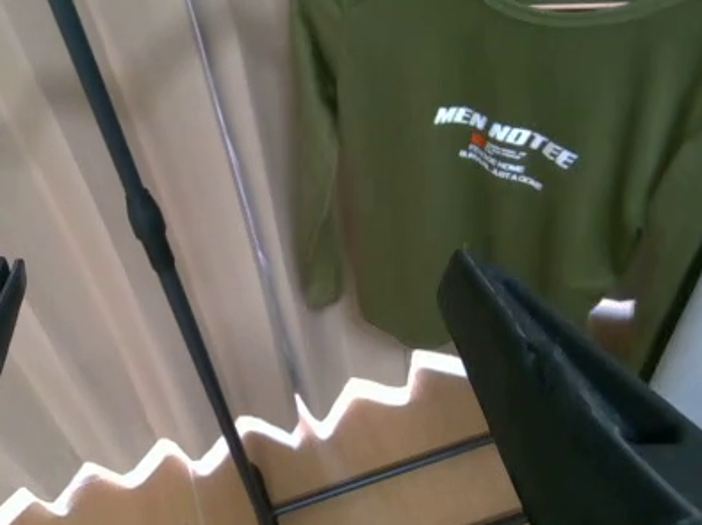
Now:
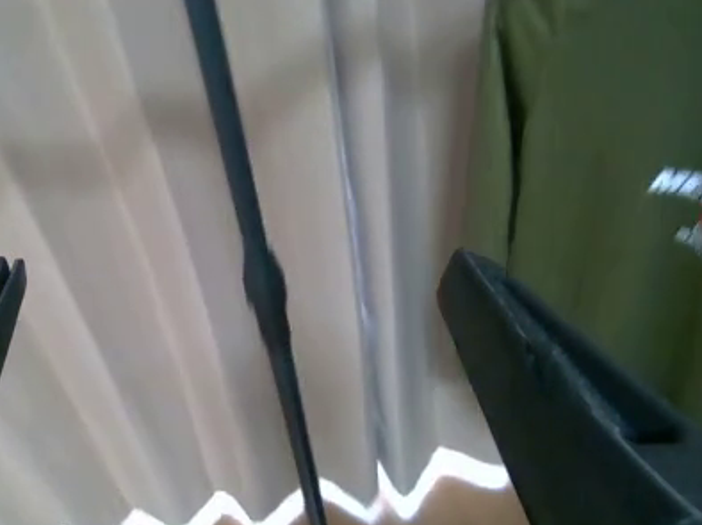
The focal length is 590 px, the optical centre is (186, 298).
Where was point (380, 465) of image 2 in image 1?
[298, 397]
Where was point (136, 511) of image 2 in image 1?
[87, 464]
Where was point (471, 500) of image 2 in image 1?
[378, 417]
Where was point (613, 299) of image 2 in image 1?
[431, 213]
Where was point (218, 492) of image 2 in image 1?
[160, 439]
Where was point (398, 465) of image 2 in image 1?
[311, 393]
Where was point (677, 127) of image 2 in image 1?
[443, 70]
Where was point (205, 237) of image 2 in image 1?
[113, 198]
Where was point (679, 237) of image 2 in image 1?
[462, 155]
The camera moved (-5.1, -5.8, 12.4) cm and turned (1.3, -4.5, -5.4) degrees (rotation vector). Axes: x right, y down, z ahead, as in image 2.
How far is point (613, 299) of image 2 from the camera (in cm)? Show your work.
In image 1: (431, 213)
Lens distortion: small
Corrected for the turn = (431, 213) rotated by (-1.3, 4.5, 5.4) degrees = (493, 250)
Parallax in x = 493 - 613 = -120 px
Pixels from centre = 493 - 186 = 307 px
Depth = (focal length * move right - pixels from centre * move ahead) / parallax = (590 * (-5.1) - 307 * 12.4) / (-120) = (-3009 - 3806.8) / (-120) = -6815.8 / (-120) = 56.8 cm
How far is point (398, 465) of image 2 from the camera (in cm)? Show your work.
In image 1: (311, 393)
Lens distortion: small
Corrected for the turn = (311, 393) rotated by (-1.3, 4.5, 5.4) degrees = (350, 423)
Parallax in x = 350 - 398 = -48 px
Pixels from centre = 350 - 186 = 164 px
Depth = (focal length * move right - pixels from centre * move ahead) / parallax = (590 * (-5.1) - 164 * 12.4) / (-48) = (-3009 - 2033.6) / (-48) = -5042.6 / (-48) = 105.1 cm
